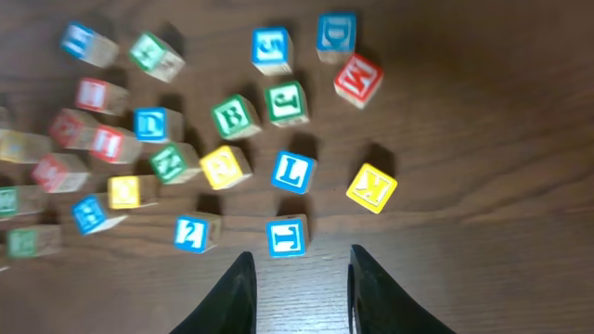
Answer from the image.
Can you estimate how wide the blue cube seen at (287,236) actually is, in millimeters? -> 31 mm.
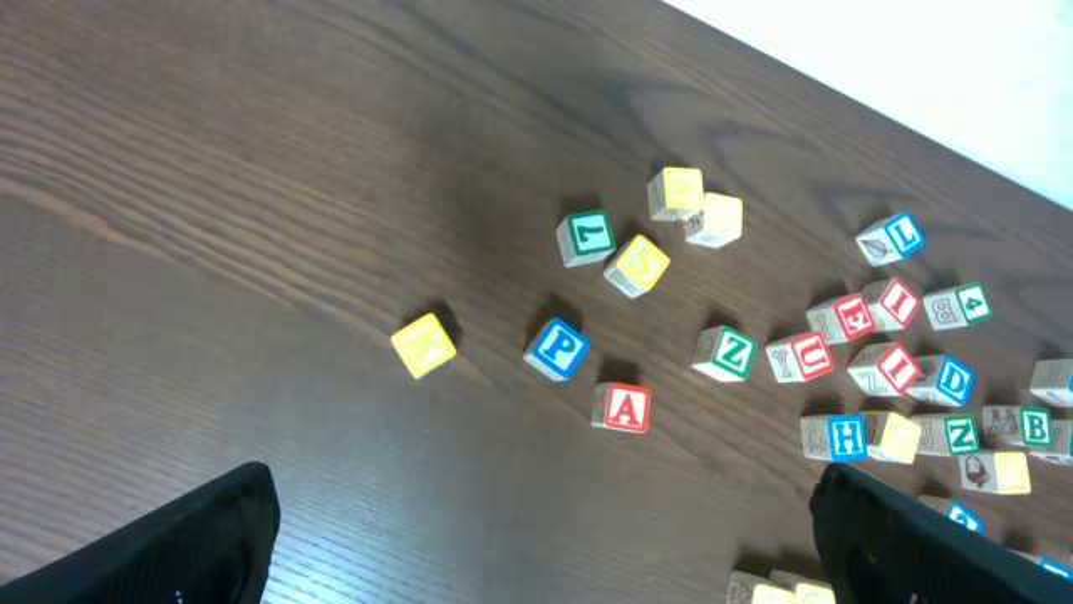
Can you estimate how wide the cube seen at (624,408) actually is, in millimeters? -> 36 mm.
